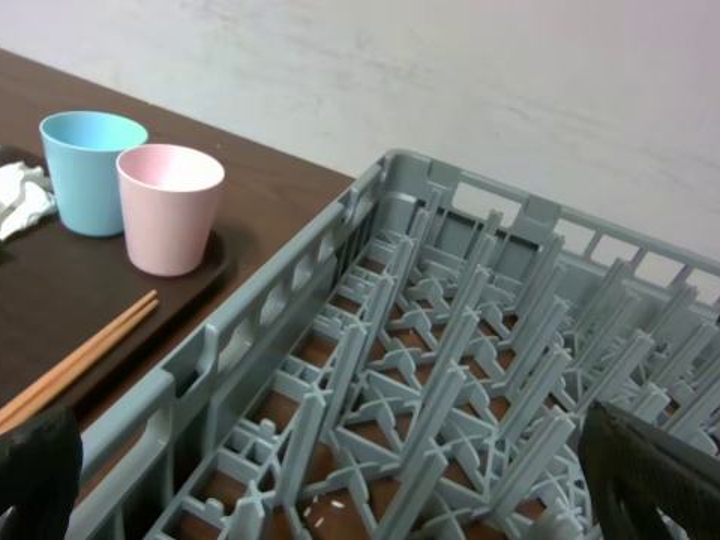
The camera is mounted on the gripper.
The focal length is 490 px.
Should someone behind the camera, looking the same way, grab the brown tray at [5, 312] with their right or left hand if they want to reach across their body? right
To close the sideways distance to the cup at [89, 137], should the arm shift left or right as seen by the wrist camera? left
